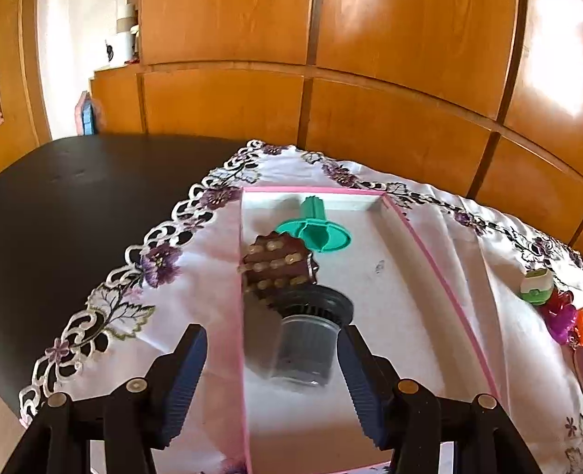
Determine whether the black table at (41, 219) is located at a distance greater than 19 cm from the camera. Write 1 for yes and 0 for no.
1
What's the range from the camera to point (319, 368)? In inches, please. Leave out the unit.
6.4
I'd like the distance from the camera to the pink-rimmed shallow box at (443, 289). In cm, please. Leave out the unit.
24.0
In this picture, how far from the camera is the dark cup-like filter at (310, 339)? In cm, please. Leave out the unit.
17.1
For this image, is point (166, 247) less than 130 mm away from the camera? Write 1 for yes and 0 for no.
0
